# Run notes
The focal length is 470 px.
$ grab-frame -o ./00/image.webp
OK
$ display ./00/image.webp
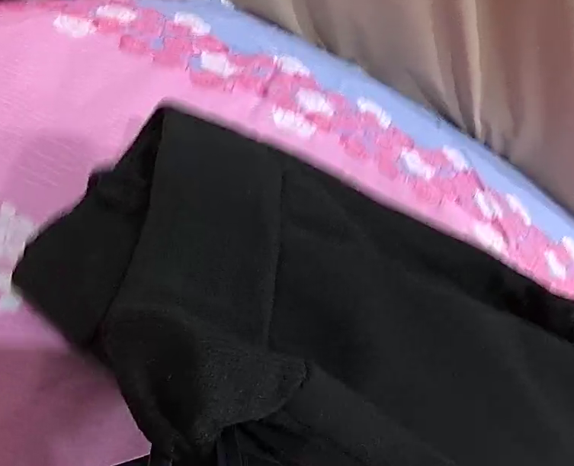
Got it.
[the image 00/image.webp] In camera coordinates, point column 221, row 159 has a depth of 197 mm.
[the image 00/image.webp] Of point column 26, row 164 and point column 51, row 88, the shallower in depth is point column 26, row 164.
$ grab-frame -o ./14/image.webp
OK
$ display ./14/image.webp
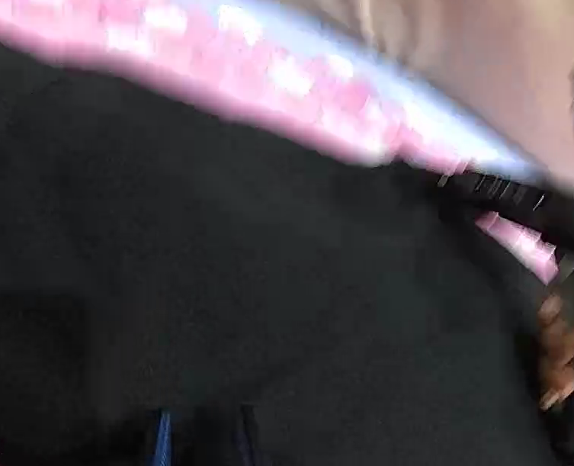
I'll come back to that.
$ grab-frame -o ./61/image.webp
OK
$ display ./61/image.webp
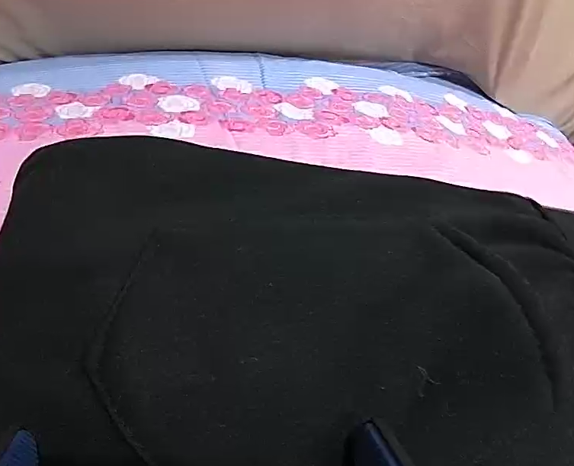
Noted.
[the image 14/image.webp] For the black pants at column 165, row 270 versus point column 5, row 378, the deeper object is the black pants at column 165, row 270.
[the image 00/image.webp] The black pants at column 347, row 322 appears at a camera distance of 201 mm.
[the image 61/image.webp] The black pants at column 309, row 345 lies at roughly 153 mm from the camera.
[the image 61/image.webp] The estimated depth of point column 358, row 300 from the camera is 171 mm.
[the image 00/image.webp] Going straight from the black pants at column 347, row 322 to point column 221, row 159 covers 88 mm.
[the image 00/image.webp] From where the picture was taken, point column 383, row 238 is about 256 mm away.
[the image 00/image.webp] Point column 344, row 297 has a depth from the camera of 207 mm.
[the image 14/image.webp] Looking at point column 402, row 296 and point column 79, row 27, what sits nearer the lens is point column 402, row 296.
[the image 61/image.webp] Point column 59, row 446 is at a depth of 110 mm.
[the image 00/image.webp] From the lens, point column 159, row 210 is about 172 mm away.
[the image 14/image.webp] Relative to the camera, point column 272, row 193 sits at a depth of 195 mm.
